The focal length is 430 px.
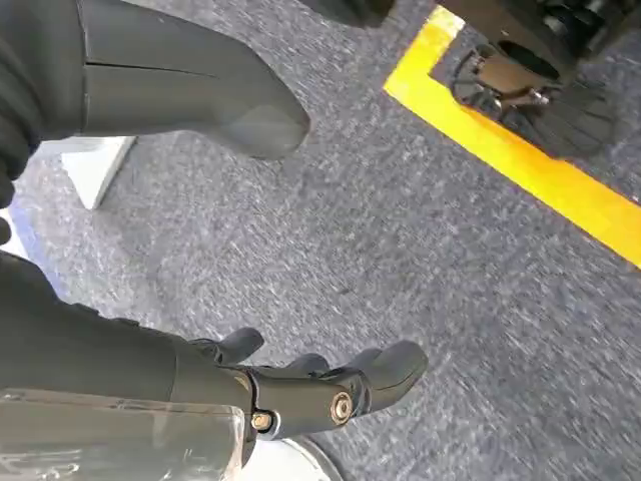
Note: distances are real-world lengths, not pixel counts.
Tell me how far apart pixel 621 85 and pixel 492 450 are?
1.821ft

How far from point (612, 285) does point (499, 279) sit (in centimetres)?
14.4

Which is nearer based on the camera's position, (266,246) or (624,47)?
(624,47)

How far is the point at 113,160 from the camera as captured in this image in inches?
48.86

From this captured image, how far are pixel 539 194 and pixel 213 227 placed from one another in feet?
2.269

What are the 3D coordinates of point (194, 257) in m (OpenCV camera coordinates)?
(-0.309, 0.041, 1.059)

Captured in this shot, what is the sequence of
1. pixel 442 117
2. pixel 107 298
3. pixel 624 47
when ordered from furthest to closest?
1. pixel 107 298
2. pixel 442 117
3. pixel 624 47

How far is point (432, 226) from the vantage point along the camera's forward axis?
0.730 m

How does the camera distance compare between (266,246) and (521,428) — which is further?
(266,246)

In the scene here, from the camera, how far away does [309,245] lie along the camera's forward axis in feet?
2.848

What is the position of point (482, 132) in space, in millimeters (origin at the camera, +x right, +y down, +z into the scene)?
(255, -170, 691)

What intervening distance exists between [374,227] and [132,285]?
765 millimetres

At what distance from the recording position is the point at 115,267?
4.113ft

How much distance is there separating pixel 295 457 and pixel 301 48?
2.711 ft

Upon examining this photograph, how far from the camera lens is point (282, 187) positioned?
2.985 ft

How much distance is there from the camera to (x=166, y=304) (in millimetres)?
1117

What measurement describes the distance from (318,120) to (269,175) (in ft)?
0.523

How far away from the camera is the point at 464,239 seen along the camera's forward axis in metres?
0.700

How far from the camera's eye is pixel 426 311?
0.731 meters

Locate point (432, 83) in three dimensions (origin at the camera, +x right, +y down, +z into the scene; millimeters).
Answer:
(189, -266, 741)

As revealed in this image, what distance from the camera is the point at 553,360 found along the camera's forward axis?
624mm

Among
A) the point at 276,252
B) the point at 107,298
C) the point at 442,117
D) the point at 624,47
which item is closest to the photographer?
the point at 624,47

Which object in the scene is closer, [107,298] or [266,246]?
[266,246]
